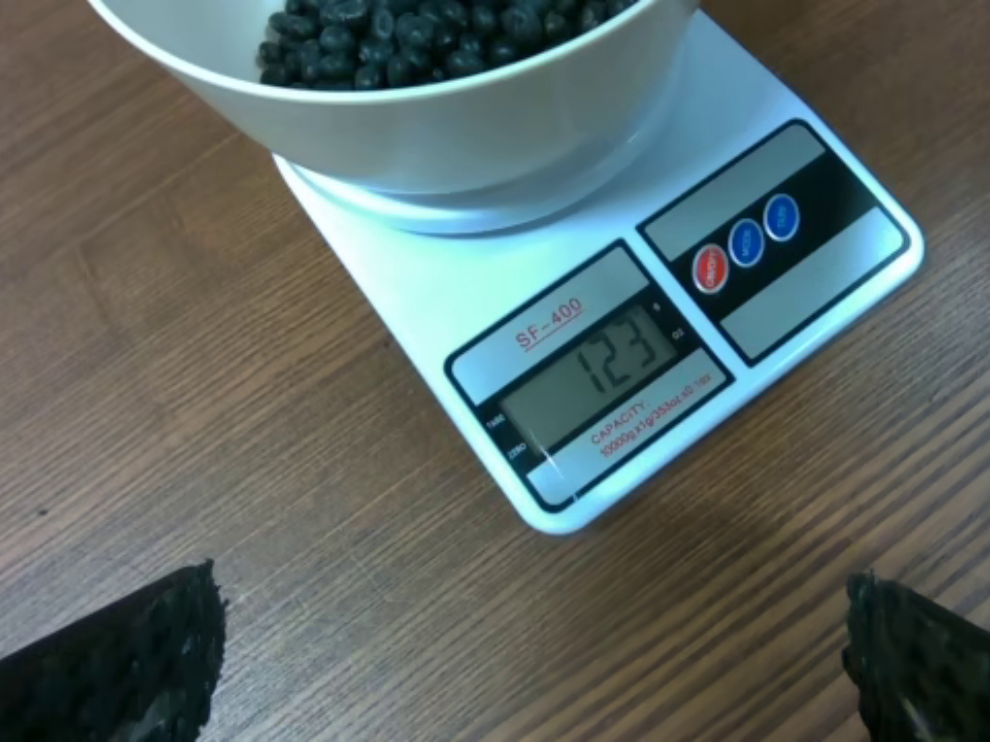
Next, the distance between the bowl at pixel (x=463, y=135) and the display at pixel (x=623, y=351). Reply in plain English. The bowl at pixel (x=463, y=135) and the display at pixel (x=623, y=351) sit about 8.1 centimetres from each other.
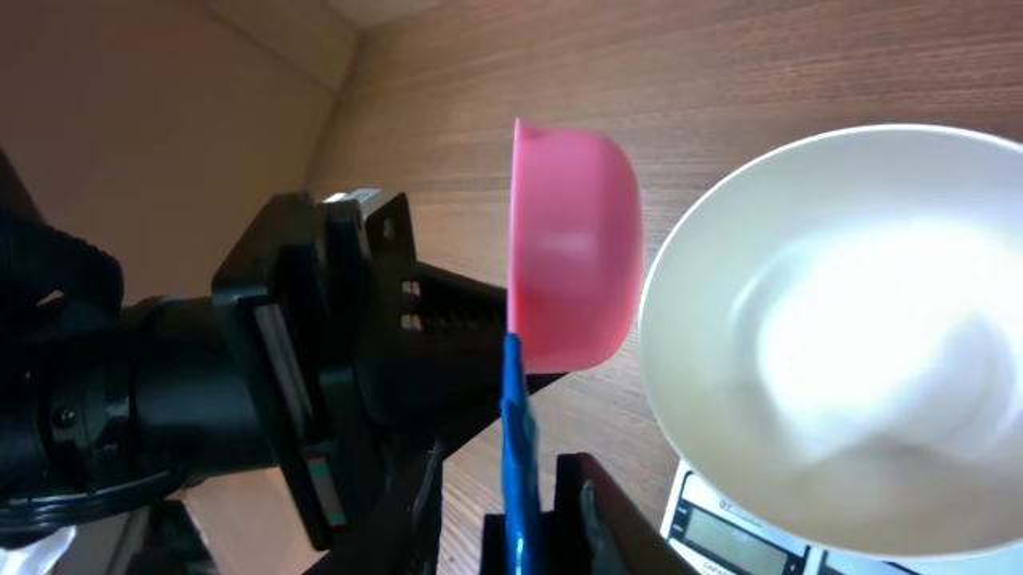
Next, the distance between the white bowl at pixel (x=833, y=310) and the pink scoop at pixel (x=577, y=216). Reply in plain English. The white bowl at pixel (x=833, y=310) and the pink scoop at pixel (x=577, y=216) sit about 20.7 centimetres from each other.
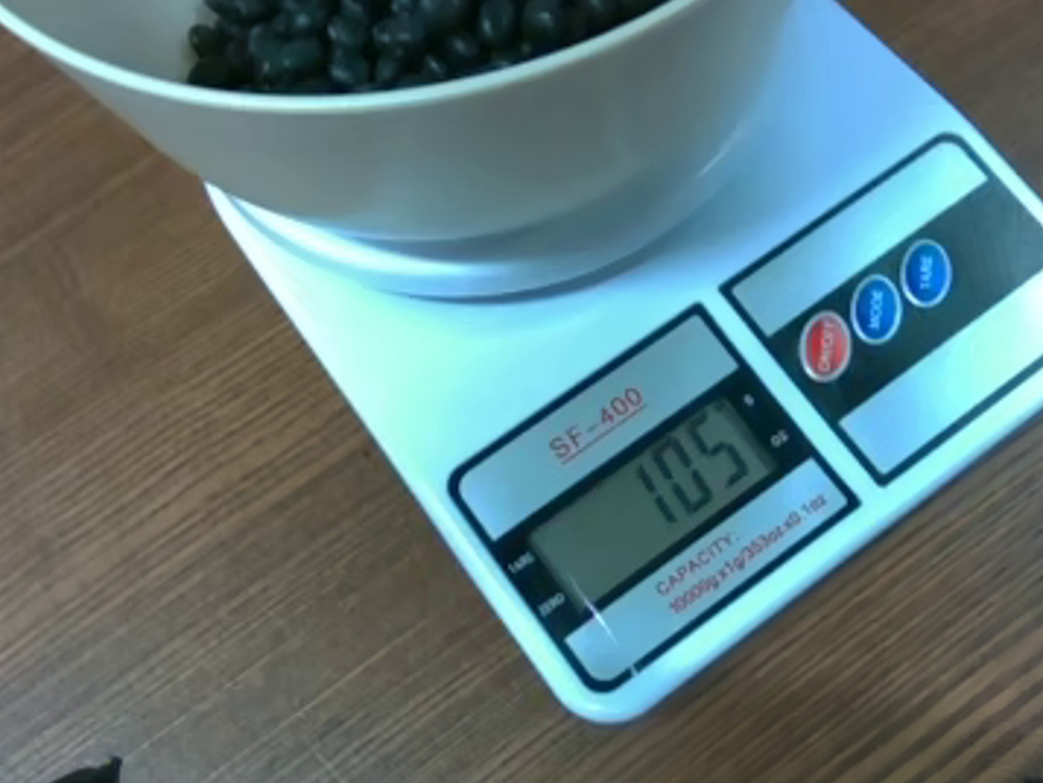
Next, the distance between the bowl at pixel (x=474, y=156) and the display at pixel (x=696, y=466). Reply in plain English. The bowl at pixel (x=474, y=156) and the display at pixel (x=696, y=466) sit about 8.0 centimetres from each other.
